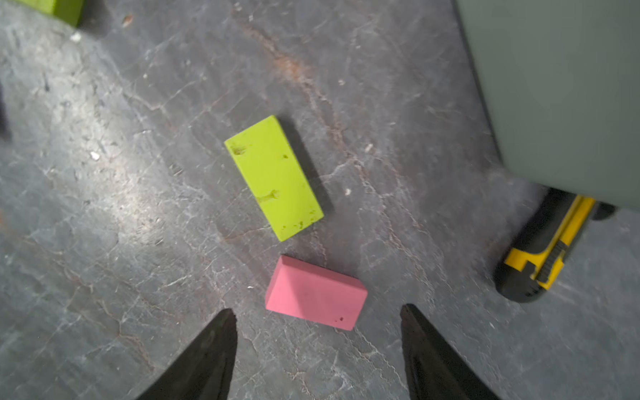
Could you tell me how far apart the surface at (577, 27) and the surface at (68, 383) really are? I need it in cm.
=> 31.1
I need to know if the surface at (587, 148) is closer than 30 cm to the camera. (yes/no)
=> Yes
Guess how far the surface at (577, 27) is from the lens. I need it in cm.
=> 10.0
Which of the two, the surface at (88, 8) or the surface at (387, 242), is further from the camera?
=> surface at (387, 242)
